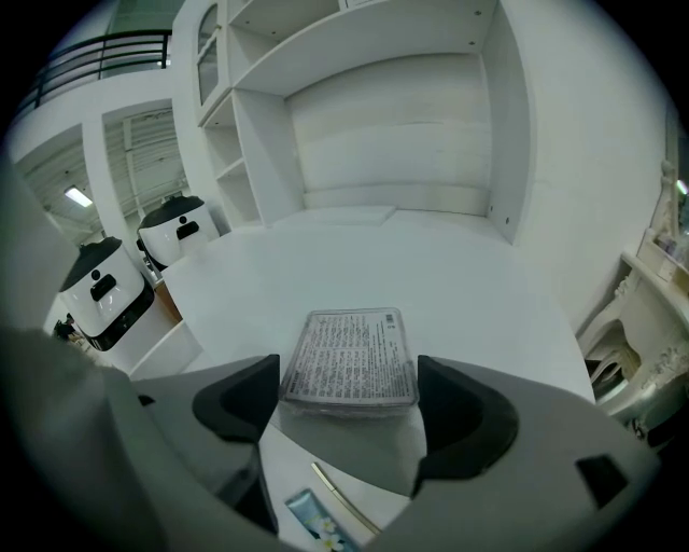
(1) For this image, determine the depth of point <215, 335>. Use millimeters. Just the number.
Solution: 153
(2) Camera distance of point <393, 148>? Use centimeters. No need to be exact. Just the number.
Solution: 42
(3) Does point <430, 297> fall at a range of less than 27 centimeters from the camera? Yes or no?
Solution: Yes.
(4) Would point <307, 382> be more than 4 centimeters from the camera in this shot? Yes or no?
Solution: Yes.
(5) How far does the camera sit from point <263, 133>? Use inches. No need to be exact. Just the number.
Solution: 17
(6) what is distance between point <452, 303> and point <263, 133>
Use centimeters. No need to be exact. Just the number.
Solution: 71
